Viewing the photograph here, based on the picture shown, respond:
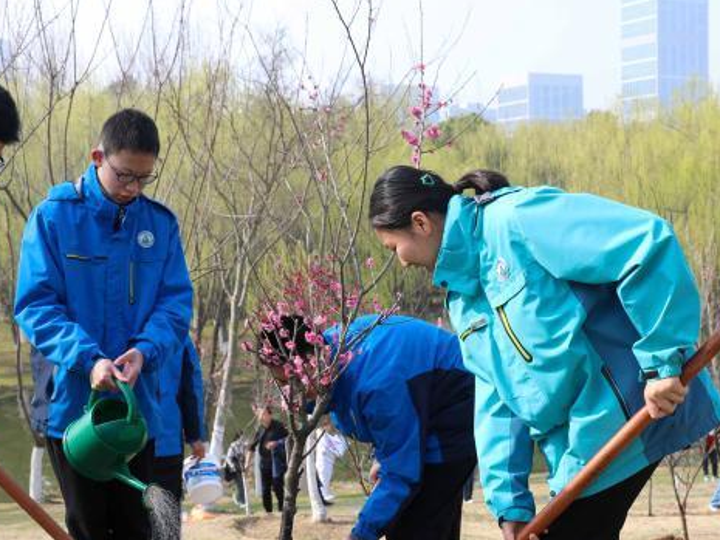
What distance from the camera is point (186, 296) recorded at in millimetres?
4513

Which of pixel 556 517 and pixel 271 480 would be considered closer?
pixel 556 517

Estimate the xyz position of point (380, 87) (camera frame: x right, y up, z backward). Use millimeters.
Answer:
(177, 1656, -11804)

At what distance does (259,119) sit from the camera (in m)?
15.7

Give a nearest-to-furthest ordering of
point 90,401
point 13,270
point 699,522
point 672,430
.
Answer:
point 672,430, point 90,401, point 699,522, point 13,270

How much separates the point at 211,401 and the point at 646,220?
1673 centimetres

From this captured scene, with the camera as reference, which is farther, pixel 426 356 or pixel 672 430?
pixel 426 356

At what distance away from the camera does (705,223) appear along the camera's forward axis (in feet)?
91.3

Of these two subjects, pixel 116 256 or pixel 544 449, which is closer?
pixel 544 449

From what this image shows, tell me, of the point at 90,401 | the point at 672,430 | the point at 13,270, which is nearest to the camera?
the point at 672,430

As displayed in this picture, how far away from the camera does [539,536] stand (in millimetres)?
3322

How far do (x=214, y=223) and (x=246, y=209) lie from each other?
0.94 metres

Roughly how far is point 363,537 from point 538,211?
1241mm

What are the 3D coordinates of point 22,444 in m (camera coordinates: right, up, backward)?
(-6.92, -3.58, -25.74)

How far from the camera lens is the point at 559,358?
3.22 metres

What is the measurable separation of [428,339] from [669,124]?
1237 inches

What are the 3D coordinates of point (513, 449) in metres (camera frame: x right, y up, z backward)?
(0.41, -0.48, -3.42)

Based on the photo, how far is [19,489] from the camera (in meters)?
3.58

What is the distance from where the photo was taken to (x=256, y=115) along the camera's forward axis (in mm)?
16217

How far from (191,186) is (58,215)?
1077cm

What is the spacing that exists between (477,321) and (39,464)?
36.5 feet

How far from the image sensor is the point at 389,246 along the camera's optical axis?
3509mm

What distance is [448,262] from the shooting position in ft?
11.2
